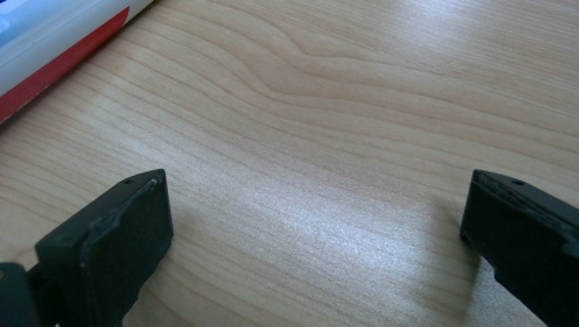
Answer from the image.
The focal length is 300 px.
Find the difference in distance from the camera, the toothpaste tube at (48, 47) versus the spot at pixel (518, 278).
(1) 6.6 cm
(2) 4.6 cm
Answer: 2
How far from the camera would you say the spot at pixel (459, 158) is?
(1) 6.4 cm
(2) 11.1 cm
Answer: 2
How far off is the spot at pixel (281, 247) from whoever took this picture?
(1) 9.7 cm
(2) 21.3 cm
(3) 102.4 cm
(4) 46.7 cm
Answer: 1
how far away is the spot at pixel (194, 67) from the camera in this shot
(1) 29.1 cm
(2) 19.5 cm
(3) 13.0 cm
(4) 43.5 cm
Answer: 3
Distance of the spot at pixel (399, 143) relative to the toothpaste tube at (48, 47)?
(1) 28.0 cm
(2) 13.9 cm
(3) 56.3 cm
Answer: 2
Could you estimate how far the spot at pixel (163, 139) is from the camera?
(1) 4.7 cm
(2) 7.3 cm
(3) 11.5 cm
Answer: 3
